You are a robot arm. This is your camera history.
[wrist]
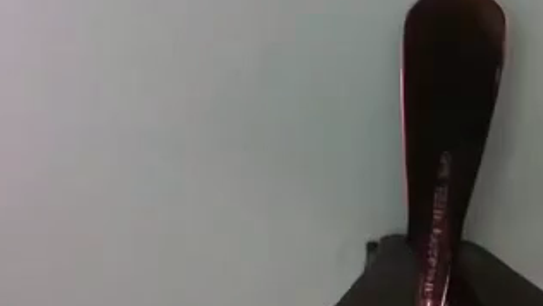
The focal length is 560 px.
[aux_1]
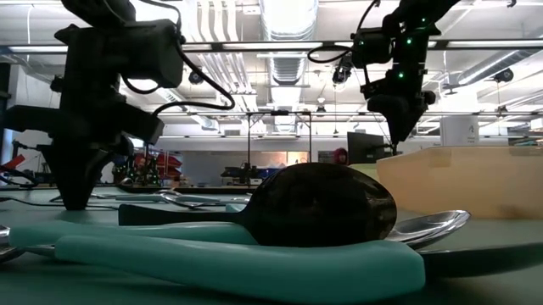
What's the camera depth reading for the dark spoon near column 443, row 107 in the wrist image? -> 7.5 cm
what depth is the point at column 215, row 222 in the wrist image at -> 9.1 cm
